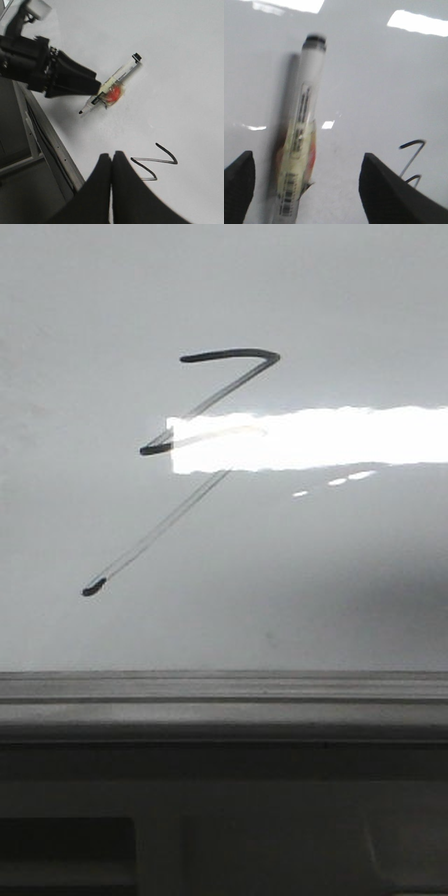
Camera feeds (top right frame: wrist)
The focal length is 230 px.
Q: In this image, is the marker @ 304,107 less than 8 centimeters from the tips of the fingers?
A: Yes.
